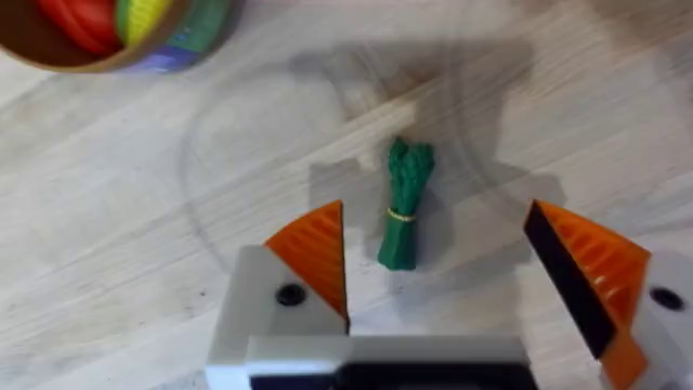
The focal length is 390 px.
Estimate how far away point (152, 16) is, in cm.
21.7
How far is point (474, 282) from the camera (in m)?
0.309
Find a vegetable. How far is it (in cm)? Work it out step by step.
Location: (406, 204)
Edge pixels: (399, 270), (413, 143)
Span in pixels = √((413 − 399)² + (270 − 143)²) = 128 px
Actual span ≈ 9.3 cm
Depth = focal length × actual span / span in pixels = 390 × 9.3 / 128 = 28.3 cm
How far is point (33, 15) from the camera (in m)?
0.243
